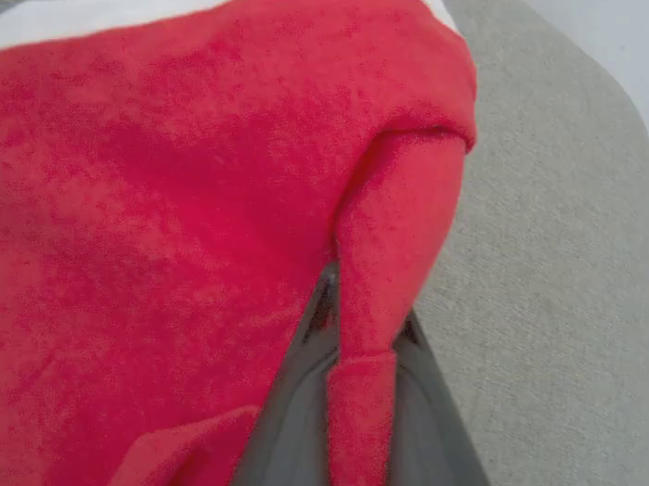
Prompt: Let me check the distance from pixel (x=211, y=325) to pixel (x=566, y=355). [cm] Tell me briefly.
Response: approx 20.9cm

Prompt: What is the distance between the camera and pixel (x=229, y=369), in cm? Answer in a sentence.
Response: The depth is 12.5cm.

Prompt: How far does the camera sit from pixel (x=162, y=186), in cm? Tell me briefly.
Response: 11.6cm from the camera.

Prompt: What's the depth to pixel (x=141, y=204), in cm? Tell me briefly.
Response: Roughly 11.8cm.

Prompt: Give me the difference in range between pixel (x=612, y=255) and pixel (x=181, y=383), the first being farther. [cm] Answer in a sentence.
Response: Pixel (x=612, y=255) is 17.0cm farther back.

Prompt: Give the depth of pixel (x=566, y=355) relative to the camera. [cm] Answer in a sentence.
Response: Pixel (x=566, y=355) sits about 24.7cm away.

